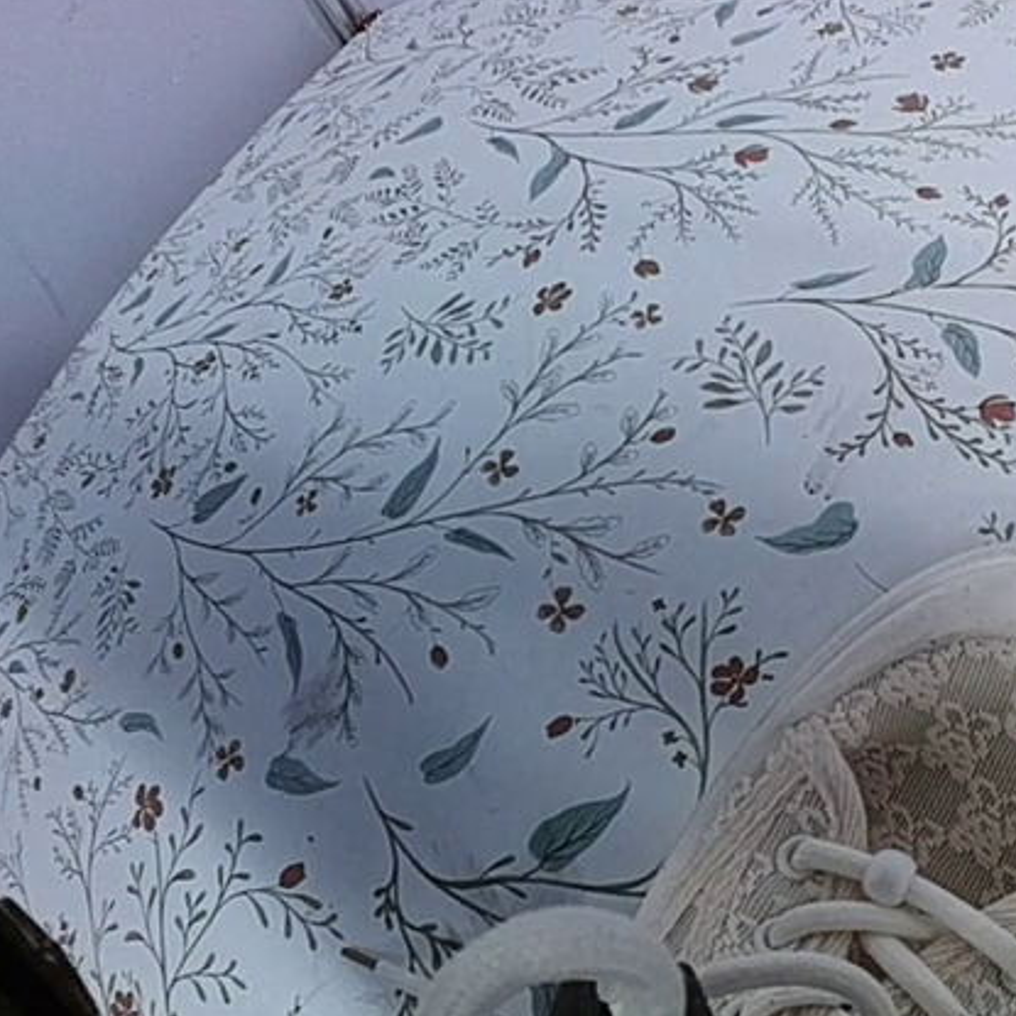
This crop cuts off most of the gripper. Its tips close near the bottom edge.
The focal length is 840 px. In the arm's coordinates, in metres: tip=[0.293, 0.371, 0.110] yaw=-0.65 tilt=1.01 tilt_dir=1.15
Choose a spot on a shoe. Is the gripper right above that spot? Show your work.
Shoe: pixel (914, 882)
Going straight down, the gripper lands at: (631, 998)
Gap right in the picture ≈ 0.034 m
Gap up in the picture ≈ 0.017 m
Picture right, in the arm's axes = (cos(yaw), sin(yaw)) = (cos(-0.65), sin(-0.65)) = (0.796, -0.605)
Picture up, in the arm's axes = (-sin(yaw), cos(yaw)) = (0.605, 0.796)
Move = gap right × picture right + gap up × picture up = 0.034 × (0.796, -0.605) + 0.017 × (0.605, 0.796) = (0.037, -0.007) m
Goal = tip + move = (0.293, 0.371) + (0.037, -0.007) = (0.330, 0.364) m
Distance to move = √(0.037² + (-0.007)²) = 0.038 m
Lined up (within 0.02 m)? 0.038 ≥ 0.02, so no
